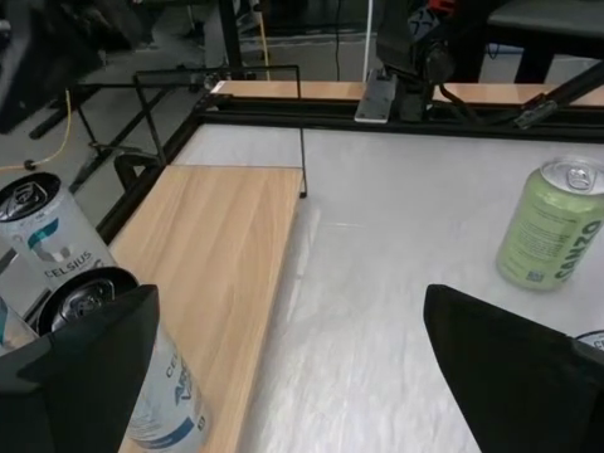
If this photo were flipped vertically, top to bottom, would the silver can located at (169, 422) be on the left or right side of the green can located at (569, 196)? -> Left.
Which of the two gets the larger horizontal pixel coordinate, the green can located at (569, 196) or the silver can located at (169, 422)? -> The green can.
